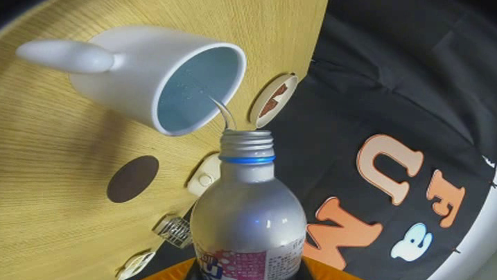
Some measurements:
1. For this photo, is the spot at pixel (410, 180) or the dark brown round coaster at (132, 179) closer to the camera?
The dark brown round coaster at (132, 179) is closer.
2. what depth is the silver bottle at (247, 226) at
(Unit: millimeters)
Looks like 96 millimeters.
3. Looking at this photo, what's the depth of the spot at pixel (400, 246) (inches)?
25.1 inches or so.
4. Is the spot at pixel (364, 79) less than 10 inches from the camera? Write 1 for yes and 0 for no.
0
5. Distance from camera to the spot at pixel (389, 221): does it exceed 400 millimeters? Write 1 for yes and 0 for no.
1
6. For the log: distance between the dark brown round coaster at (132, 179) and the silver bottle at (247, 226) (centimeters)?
27.1 centimeters or so.
